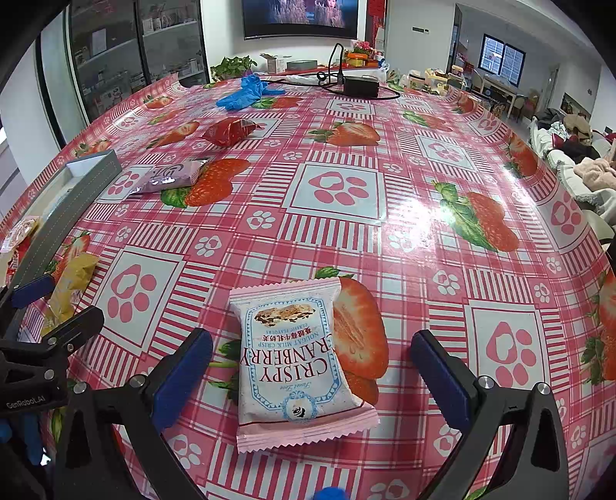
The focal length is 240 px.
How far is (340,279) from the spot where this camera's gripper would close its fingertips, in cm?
3.1

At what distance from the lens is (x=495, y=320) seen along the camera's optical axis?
11.3 centimetres

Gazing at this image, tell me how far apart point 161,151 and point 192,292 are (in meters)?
0.241

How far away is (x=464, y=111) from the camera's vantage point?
1.084 feet

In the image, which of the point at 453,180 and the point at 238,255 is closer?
the point at 238,255

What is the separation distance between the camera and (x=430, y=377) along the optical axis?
8.3 centimetres

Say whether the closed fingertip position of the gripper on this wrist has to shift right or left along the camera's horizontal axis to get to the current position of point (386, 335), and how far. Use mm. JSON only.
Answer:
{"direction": "right", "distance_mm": 38}

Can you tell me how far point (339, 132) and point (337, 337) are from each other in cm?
23.8

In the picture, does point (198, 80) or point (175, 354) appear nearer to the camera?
point (175, 354)

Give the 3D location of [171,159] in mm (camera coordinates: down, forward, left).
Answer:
(-121, 226, 164)

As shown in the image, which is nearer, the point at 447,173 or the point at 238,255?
the point at 238,255

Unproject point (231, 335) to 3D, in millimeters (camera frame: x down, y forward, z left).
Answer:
(38, 113, 40)

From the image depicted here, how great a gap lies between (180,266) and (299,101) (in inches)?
13.41

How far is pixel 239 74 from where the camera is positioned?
148.5 centimetres

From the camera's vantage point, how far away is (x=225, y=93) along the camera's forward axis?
418mm

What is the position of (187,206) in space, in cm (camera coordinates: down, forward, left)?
(-4.6, 17.2, 10.1)

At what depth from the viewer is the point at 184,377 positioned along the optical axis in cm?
7.7

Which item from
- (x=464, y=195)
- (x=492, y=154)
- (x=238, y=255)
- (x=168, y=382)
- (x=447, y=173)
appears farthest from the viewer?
(x=492, y=154)

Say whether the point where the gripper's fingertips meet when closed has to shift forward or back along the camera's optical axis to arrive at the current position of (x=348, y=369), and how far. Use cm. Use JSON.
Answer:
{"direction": "back", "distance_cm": 2.5}

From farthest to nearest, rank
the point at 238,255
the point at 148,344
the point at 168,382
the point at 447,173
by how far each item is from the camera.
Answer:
the point at 447,173 > the point at 238,255 > the point at 148,344 > the point at 168,382

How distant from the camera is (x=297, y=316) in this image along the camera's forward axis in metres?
0.100

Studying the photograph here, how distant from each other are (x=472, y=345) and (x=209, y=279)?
15.9 centimetres

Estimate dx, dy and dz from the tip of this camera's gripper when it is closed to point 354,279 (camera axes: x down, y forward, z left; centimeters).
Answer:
(-2.7, 0.4, -2.4)

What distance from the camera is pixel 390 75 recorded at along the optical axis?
2.576 metres

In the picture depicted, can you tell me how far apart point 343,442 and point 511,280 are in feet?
0.513

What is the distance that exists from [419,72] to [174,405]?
5.926 feet

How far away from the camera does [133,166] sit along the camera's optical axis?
8.89 inches
